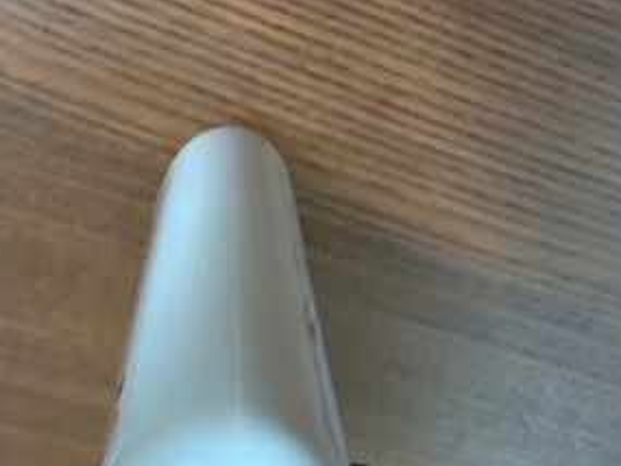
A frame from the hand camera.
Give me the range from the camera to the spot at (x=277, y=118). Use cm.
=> Approx. 15.1 cm
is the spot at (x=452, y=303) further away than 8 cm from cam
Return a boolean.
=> True
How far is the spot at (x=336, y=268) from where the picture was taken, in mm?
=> Approx. 168 mm
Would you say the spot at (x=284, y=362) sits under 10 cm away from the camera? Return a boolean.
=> True
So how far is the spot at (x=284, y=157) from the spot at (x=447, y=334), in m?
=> Approx. 0.061 m
